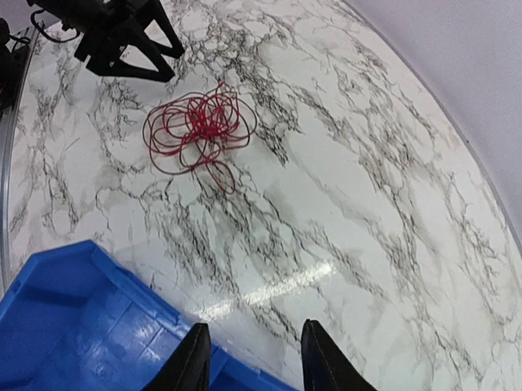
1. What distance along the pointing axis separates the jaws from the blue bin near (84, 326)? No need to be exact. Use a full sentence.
The approach depth from the fingertips to the blue bin near (84, 326) is about 9 cm.
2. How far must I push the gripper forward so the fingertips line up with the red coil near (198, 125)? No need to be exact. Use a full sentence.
Along the gripper's pointing direction, the red coil near (198, 125) lies ahead of the fingertips by 29 cm.
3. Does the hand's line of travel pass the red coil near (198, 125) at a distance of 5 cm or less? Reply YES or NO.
NO
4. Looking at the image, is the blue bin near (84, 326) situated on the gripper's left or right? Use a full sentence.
The side of the gripper that the blue bin near (84, 326) is on is the left.
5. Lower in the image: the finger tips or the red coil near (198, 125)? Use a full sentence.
The finger tips are lower in the image.
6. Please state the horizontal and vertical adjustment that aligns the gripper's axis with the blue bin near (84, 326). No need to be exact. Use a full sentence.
In the gripper frame, pointing the fingers straight at the blue bin near (84, 326) calls for a shift of 18 cm to the left and 15 cm down.
